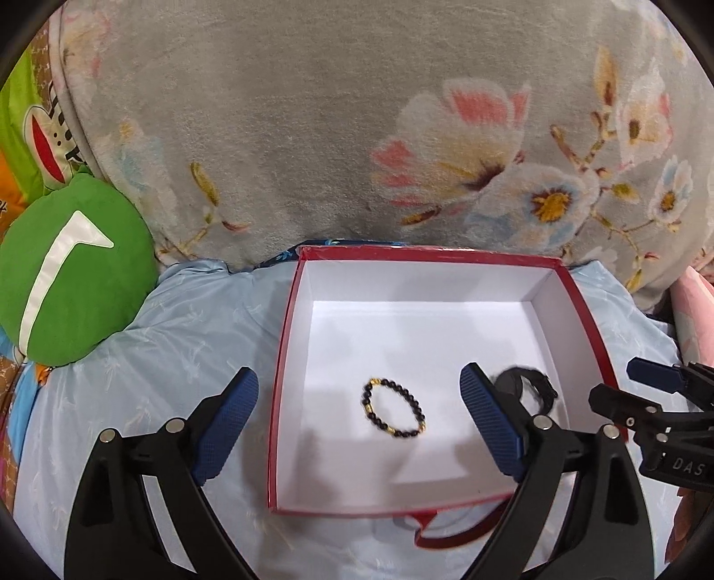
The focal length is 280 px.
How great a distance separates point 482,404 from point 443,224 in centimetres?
31.6

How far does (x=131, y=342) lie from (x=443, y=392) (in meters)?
0.43

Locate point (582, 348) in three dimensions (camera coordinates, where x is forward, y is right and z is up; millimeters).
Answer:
(237, 265, -69)

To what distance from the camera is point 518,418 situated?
7.0 centimetres

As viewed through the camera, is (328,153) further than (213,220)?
No

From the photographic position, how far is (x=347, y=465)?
22.1cm

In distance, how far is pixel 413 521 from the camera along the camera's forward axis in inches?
7.11

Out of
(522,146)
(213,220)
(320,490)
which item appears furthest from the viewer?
(213,220)

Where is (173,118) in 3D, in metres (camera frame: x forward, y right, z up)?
(0.223, -0.216, 0.202)

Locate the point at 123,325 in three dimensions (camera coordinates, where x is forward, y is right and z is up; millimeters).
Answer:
(331, -387, -60)

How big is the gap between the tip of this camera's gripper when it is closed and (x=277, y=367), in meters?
0.09

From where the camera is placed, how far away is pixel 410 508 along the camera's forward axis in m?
0.13

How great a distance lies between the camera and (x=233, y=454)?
22.0 centimetres

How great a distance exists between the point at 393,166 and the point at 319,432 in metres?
0.29

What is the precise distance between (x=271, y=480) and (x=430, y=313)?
26.3cm

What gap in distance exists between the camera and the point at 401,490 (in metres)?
0.20

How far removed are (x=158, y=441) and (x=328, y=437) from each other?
21.0 cm

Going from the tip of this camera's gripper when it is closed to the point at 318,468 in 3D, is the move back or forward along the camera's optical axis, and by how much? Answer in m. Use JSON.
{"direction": "forward", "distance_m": 0.087}

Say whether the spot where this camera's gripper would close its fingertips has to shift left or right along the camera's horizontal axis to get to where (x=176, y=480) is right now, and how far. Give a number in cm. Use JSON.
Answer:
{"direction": "left", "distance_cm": 4.5}

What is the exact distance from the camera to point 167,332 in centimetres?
31.4

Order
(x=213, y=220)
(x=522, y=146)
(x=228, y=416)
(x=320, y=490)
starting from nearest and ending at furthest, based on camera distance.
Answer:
1. (x=228, y=416)
2. (x=320, y=490)
3. (x=522, y=146)
4. (x=213, y=220)

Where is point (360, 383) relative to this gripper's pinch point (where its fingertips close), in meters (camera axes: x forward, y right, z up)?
(0.148, 0.004, -0.064)

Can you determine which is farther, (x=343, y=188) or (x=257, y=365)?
(x=343, y=188)

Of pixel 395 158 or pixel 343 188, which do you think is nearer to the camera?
pixel 395 158

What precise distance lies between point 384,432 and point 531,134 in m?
0.37

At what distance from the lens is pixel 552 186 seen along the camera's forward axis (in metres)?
0.28

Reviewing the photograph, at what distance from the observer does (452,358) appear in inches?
11.78
